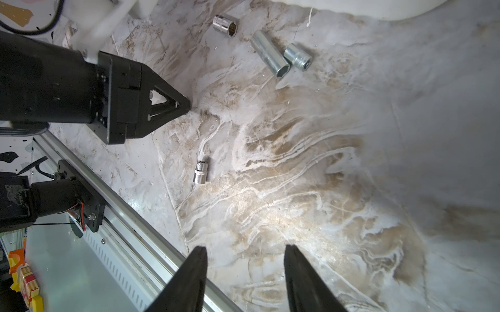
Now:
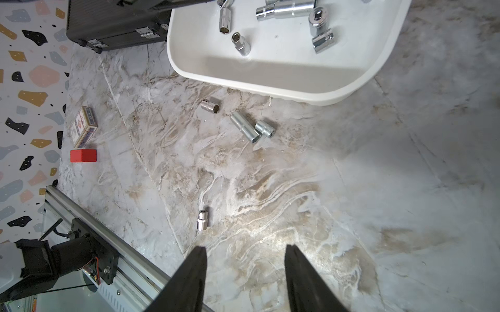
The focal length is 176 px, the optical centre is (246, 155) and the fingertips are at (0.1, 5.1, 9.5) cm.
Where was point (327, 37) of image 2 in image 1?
out of view
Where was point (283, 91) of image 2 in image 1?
out of view
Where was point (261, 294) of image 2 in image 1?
[263, 265]
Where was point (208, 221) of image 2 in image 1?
[207, 175]
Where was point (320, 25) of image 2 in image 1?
out of view
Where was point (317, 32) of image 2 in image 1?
out of view
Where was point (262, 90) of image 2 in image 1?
out of view
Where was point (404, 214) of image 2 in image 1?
[487, 189]
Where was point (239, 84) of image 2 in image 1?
out of view
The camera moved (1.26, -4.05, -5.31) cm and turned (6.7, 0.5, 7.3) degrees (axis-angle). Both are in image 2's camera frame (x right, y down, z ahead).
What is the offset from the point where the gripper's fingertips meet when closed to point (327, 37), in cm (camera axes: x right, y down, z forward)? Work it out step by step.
Same point in image 1: out of view, so can't triangulate
Estimated depth ≈ 19.0 cm
Right of the camera ≈ 8.8 cm
Down from the camera ≈ -11.9 cm
Offset = (right, down, depth) - fingertips = (8.8, -11.9, 19.0) - (0.1, 5.1, 9.5) = (8.7, -17.0, 9.5) cm
Between the fingers? no
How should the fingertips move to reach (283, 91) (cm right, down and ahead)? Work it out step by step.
Same point in image 1: out of view, so can't triangulate
Estimated depth ≈ 15.9 cm
Right of the camera ≈ 3.3 cm
Down from the camera ≈ -5.4 cm
Offset = (right, down, depth) - fingertips = (3.3, -5.4, 15.9) - (0.1, 5.1, 9.5) = (3.2, -10.5, 6.4) cm
Between the fingers? no
